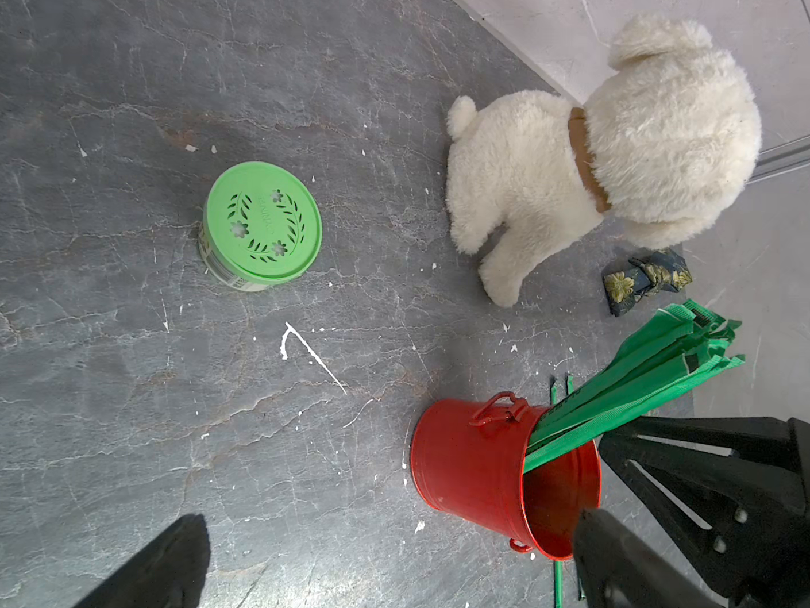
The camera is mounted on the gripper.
Along the camera's left-right direction, which way would the white plush dog have to move to get closer to the green-lidded jar: right or left?
Left
Counting objects from the left edge of the photo, would the white plush dog be counted before the green-lidded jar?
No
